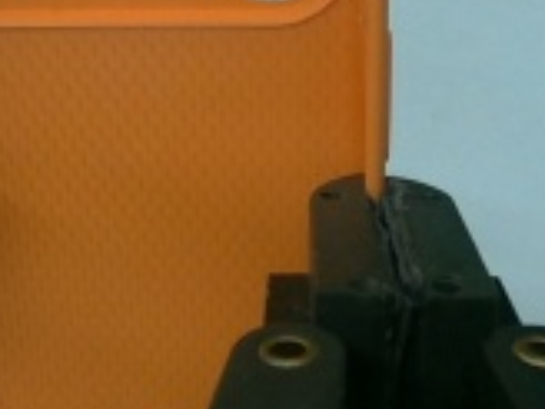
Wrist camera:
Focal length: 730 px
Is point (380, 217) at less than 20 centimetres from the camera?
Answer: Yes
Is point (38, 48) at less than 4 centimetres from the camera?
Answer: No
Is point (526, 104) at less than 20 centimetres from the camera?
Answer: No
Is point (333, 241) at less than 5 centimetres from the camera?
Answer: No
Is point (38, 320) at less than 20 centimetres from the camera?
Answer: Yes
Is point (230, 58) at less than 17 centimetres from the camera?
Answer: Yes
